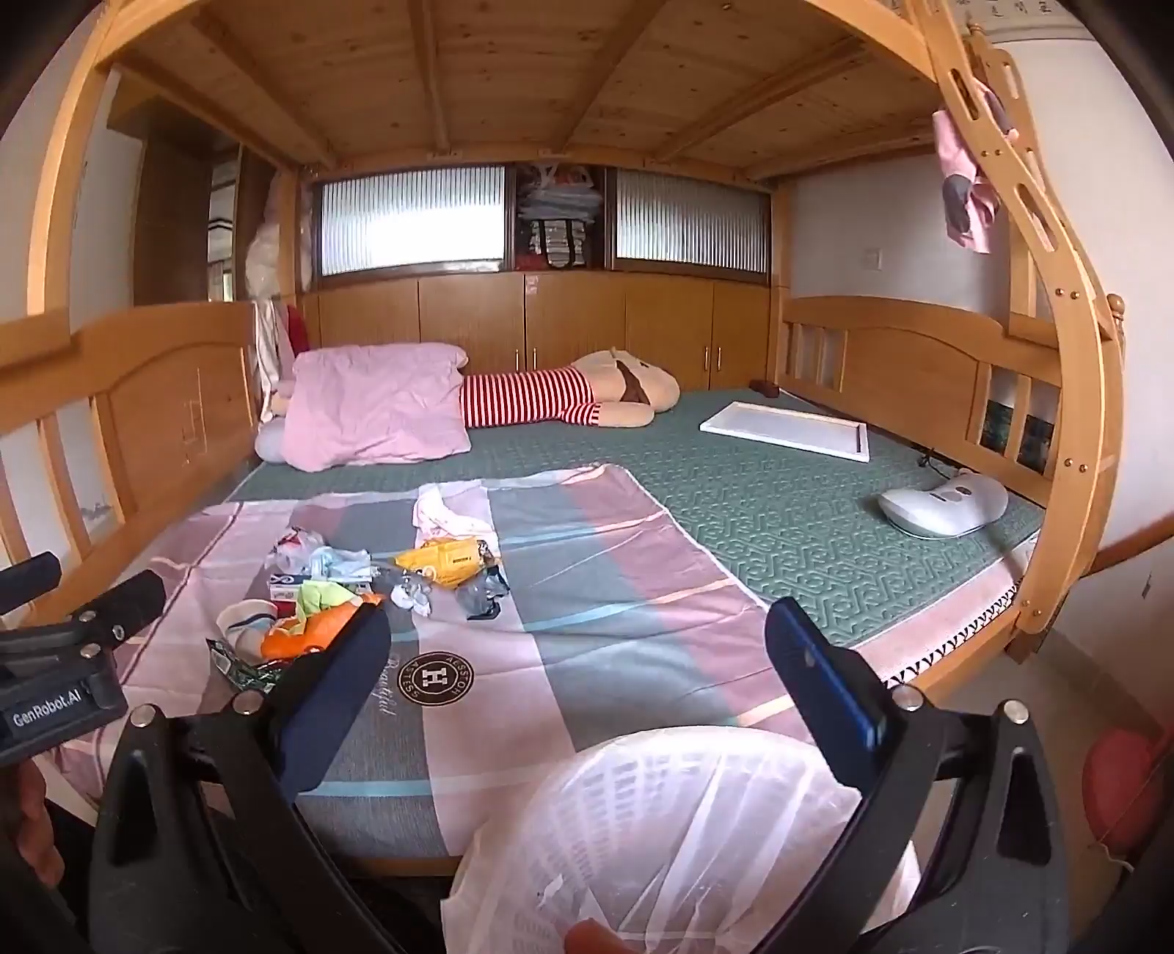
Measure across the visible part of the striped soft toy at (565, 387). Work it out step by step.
Actual size ≈ 68.0 cm
Edge pixels: (461, 388), (678, 387)
Size in pixels = √((678 - 461)² + (388 - 387)²) = 217 px
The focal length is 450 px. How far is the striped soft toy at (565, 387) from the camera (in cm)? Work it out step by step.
Distance = focal length × actual size / size in pixels = 450 × 68.0 / 217 = 141.0 cm
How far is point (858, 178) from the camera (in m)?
1.153
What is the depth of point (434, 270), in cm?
148.3
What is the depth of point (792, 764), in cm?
24.6
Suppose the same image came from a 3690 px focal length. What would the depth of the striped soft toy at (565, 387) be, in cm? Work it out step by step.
Distance = focal length × actual size / size in pixels = 3690 × 68.0 / 217 = 1156.3 cm
